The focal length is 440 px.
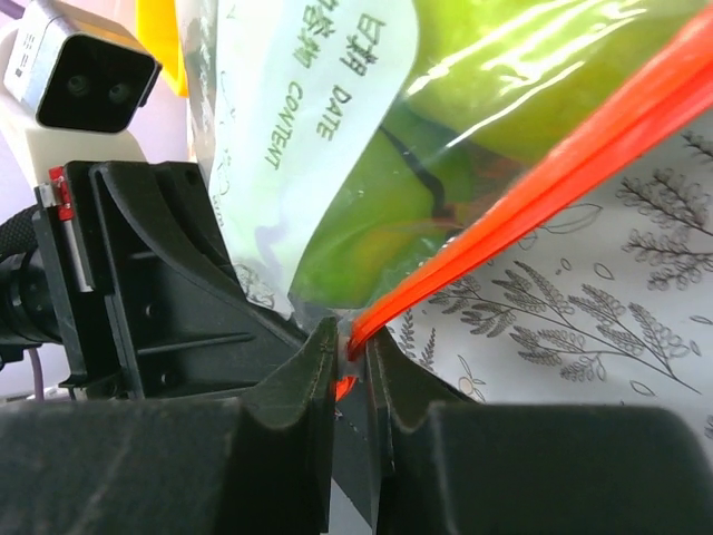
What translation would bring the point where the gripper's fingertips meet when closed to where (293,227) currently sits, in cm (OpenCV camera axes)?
(-1.7, -3.2, -2.0)

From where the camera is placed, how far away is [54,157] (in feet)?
0.564

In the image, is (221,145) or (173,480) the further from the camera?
(221,145)

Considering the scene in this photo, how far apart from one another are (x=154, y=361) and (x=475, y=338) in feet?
0.442

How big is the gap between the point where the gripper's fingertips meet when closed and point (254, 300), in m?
0.040

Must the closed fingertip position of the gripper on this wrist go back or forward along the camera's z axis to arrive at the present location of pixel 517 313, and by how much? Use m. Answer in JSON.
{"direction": "forward", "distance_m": 0.019}

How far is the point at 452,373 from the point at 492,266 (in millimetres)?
56

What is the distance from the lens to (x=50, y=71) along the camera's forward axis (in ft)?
0.518

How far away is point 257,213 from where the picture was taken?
0.438 ft

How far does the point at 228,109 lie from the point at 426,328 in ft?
0.451

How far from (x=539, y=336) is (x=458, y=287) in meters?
0.044

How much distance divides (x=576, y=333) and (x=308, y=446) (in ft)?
0.382

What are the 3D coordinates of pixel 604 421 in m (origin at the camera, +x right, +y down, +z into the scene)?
(0.019, 0.011, 0.033)

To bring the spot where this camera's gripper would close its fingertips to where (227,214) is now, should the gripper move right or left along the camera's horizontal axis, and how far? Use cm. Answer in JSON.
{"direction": "left", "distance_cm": 4.1}

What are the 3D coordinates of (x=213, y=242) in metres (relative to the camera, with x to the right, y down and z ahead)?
(-0.062, -0.013, 0.190)

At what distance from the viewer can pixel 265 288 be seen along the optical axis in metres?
0.153

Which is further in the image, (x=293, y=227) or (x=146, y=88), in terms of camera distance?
(x=146, y=88)

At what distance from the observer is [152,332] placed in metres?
0.180

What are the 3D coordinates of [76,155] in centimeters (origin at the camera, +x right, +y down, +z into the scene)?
(-11.7, -4.9, 18.0)

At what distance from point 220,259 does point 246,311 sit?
0.031m

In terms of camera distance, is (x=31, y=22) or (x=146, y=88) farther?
(x=146, y=88)

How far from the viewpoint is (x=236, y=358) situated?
0.581 ft

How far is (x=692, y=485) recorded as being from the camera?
0.030 metres

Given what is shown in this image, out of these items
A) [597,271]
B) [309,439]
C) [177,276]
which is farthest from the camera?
[177,276]

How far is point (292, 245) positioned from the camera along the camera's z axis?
0.437 feet

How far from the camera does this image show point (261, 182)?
0.126 meters

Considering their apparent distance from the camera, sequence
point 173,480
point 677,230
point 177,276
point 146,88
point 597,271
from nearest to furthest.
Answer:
1. point 173,480
2. point 677,230
3. point 597,271
4. point 177,276
5. point 146,88
